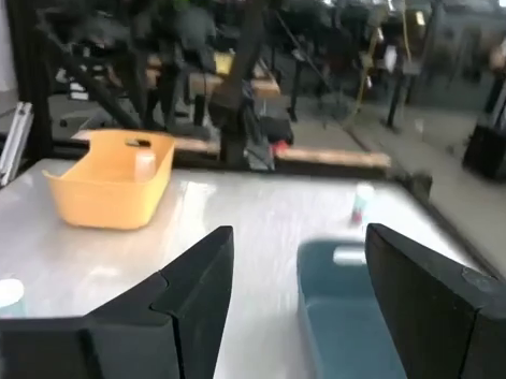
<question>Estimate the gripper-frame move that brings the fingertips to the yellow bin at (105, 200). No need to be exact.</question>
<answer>Left by 22 centimeters / down by 12 centimeters / forward by 31 centimeters.</answer>
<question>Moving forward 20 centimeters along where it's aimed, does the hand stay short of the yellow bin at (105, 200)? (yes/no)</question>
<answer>Yes.</answer>
